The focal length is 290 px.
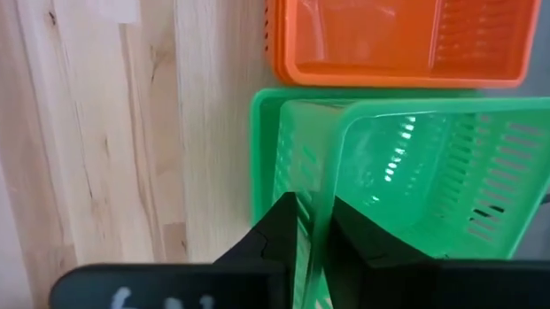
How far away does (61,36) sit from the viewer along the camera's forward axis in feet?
0.86

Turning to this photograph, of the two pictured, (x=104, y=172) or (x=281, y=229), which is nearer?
(x=281, y=229)

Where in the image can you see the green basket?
(274, 149)

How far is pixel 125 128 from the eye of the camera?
0.30 meters

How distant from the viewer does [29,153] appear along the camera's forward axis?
273 millimetres

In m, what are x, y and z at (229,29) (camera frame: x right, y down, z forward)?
(-0.051, -0.140, 0.319)

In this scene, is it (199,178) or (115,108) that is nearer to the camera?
(115,108)

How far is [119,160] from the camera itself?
0.30m

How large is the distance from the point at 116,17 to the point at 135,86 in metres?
0.07

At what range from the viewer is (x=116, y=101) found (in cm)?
29.2

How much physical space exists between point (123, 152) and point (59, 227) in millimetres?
101

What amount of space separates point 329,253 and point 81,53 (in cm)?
30.2

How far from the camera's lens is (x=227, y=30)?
1.044 feet

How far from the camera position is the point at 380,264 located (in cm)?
5.7

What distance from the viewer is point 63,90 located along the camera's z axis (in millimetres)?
273

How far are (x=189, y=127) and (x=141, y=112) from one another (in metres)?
0.05

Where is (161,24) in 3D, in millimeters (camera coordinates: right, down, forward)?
(-117, -134, 293)

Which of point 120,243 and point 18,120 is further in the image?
point 120,243
